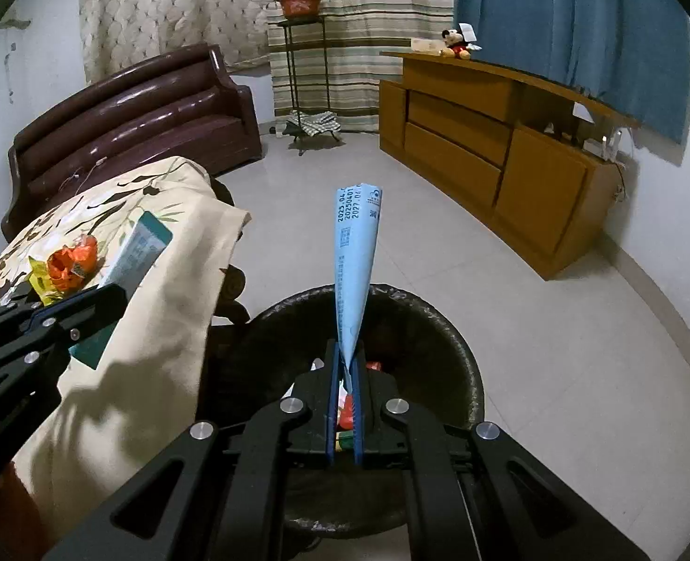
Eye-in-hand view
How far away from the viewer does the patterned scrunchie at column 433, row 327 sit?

No patterned scrunchie in view.

What depth does the camera see the blue packet at column 353, row 267 at?

~11.3 centimeters.

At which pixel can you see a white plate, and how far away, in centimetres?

White plate not found.

I'd like the distance from the camera to the surface at column 238, row 226.

~26.8 centimeters.

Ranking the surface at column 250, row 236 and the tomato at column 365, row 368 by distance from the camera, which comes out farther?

Not in view.

